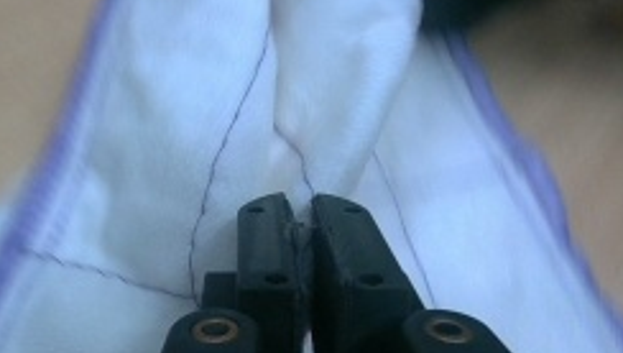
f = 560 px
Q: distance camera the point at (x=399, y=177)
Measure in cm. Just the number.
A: 14.9
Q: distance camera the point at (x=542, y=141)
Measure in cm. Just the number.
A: 16.7
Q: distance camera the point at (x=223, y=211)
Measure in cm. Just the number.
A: 11.6
